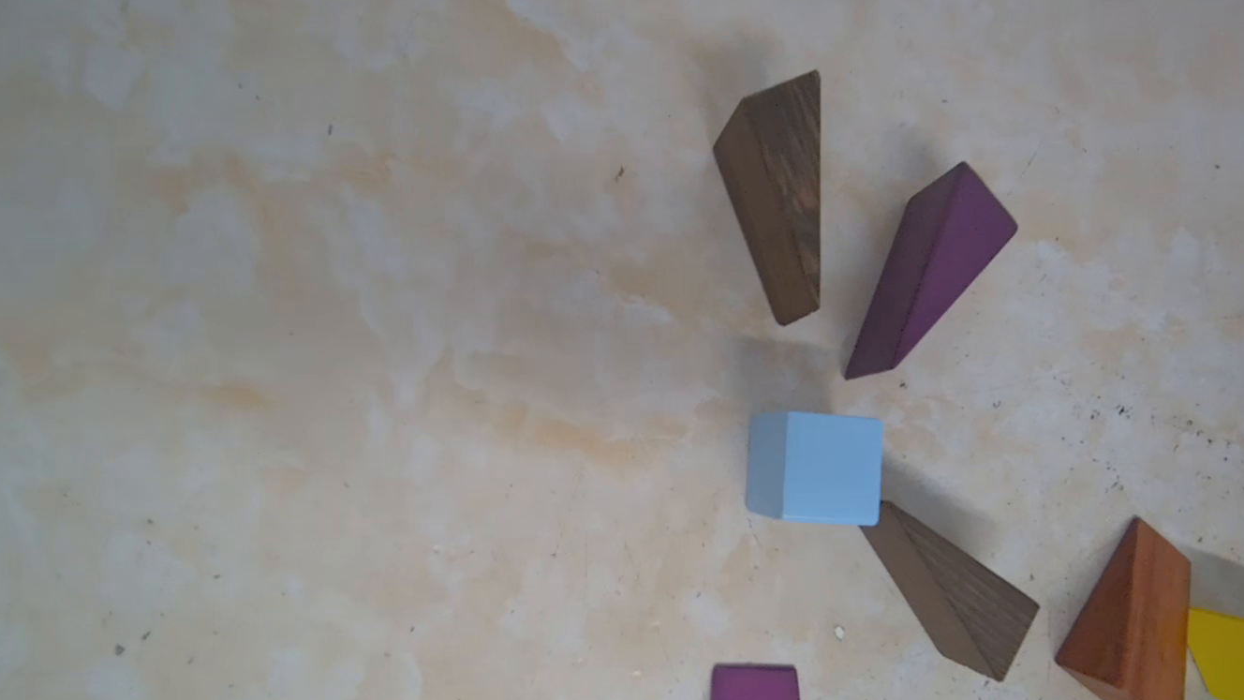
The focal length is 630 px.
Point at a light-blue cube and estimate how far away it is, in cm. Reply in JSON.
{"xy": [816, 469], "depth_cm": 17.9}
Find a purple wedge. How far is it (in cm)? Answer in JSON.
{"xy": [932, 272], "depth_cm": 18.5}
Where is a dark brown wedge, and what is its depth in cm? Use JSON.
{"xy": [952, 593], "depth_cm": 18.6}
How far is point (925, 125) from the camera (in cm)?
21.6
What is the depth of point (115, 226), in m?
0.176
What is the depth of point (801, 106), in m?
0.178
